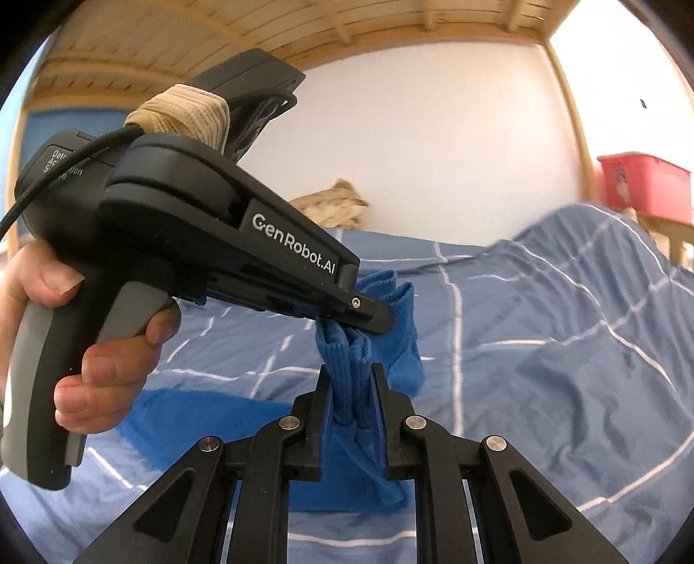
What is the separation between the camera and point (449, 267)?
0.797m

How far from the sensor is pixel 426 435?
0.070m

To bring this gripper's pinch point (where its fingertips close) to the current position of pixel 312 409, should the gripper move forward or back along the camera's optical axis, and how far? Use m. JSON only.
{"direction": "back", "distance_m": 0.043}

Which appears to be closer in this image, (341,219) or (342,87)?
(341,219)

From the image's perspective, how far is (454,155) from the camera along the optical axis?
92.4 centimetres

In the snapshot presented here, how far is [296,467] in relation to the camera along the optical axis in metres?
0.063

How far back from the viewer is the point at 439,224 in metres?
1.019

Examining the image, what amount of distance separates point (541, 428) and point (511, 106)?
1.221 meters

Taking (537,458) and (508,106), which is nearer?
(537,458)

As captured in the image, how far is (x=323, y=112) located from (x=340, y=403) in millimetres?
1270

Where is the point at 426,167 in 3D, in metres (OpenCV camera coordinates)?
(0.311, -0.539, 0.972)

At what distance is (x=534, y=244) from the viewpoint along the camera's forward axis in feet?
2.451

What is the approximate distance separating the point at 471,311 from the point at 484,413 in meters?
0.235

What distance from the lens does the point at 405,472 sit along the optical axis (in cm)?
6.5

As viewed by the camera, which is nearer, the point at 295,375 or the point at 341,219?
the point at 295,375

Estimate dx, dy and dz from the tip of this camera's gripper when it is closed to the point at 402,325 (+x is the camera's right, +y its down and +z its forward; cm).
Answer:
(2.7, -2.2, 1.1)

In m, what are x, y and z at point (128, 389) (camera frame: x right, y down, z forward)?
(-0.089, 0.036, 0.075)

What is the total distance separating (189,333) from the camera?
0.642 m

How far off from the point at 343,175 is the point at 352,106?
338 mm

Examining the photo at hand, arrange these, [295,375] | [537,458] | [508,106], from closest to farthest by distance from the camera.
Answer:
[537,458], [295,375], [508,106]

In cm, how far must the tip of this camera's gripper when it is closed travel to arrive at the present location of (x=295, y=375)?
29.9

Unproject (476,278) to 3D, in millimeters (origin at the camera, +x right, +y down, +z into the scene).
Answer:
(302, -50, 593)

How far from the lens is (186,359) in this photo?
508mm

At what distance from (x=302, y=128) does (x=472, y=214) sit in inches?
33.55

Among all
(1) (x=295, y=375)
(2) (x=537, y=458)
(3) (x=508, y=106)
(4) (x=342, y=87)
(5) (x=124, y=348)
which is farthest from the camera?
(4) (x=342, y=87)

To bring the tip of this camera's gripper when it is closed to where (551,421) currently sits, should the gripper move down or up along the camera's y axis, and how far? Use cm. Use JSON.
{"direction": "down", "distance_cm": 10.2}

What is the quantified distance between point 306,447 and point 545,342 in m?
0.427
